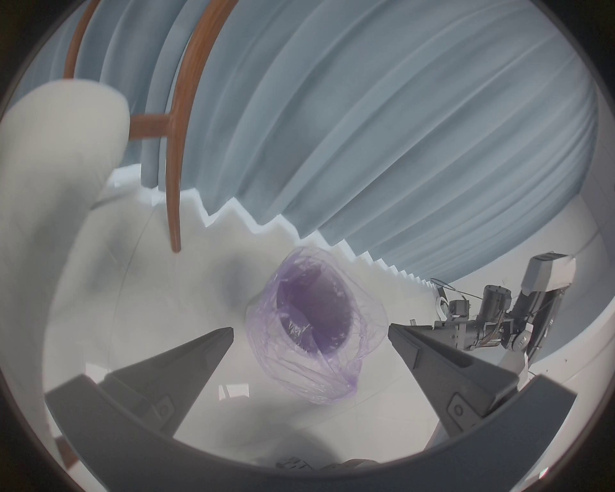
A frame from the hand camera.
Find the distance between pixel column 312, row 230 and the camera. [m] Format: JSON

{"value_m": 0.698}

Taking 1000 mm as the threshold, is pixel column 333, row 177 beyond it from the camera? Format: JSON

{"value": false}

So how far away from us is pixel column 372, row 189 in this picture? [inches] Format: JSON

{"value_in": 22.8}

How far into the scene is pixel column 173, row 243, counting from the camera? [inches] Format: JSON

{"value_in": 15.1}

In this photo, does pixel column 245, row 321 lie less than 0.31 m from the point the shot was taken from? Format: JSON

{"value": false}

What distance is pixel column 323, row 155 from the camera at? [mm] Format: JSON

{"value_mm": 444}

